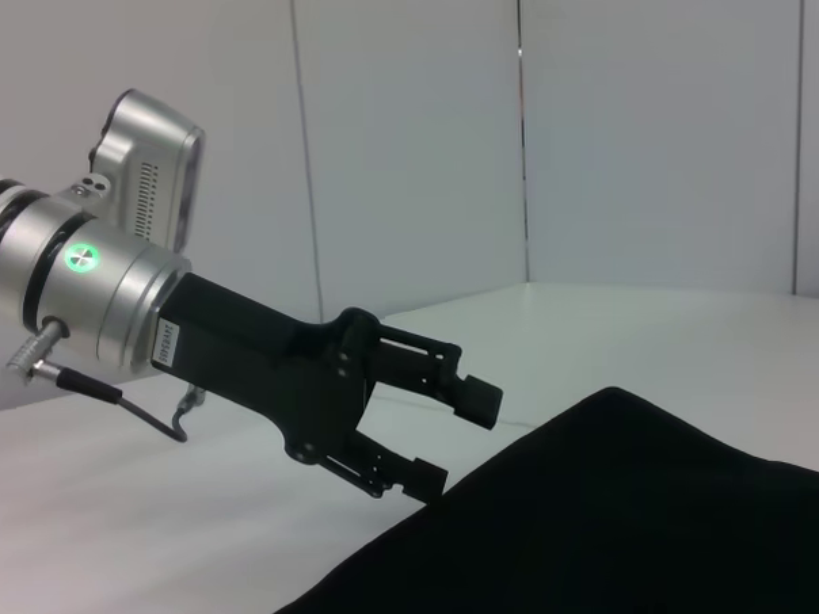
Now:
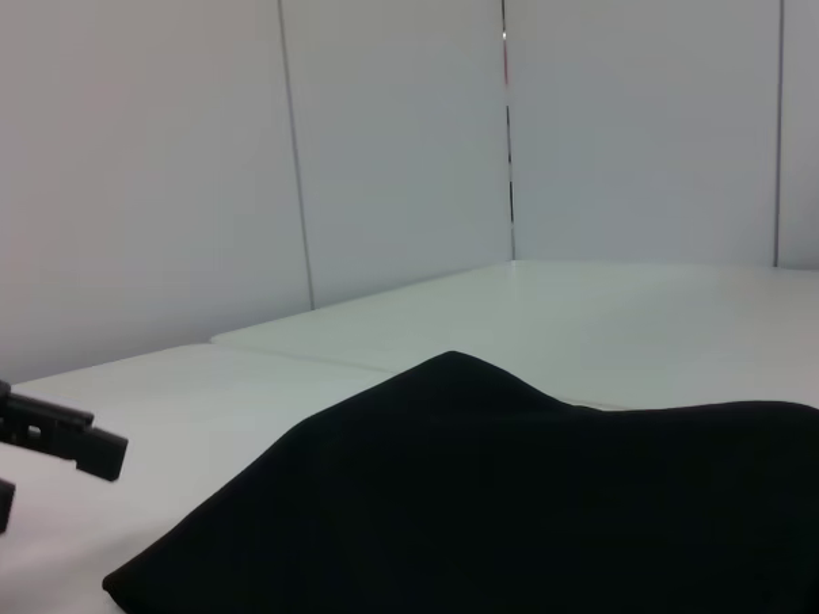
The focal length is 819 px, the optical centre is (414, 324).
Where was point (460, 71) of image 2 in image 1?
[476, 89]
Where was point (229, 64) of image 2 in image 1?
[244, 81]
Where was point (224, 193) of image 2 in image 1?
[235, 210]
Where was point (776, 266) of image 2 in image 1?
[794, 295]
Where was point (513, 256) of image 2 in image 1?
[527, 278]
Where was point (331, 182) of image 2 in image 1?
[343, 200]
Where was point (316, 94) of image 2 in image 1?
[330, 111]
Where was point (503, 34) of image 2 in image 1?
[519, 50]
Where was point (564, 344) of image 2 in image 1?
[575, 374]
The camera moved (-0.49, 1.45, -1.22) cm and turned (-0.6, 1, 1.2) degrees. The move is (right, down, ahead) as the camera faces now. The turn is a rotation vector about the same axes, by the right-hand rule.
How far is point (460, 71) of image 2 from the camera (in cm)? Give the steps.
Match in image 1: (476, 89)
Lens distortion: small
With the camera's turn undone = (476, 89) rotated by (0.6, -1, -1.2) degrees = (457, 79)
Shift in y = 79 - 71 = 8 px, too small to triangulate
Estimated depth: about 117.1 cm
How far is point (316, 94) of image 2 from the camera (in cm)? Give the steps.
Match in image 1: (330, 111)
Lens distortion: small
With the camera's turn undone = (330, 111) rotated by (0.6, -1, -1.2) degrees = (311, 103)
Shift in y = 103 - 94 = 9 px, too small to triangulate
Estimated depth: about 101.9 cm
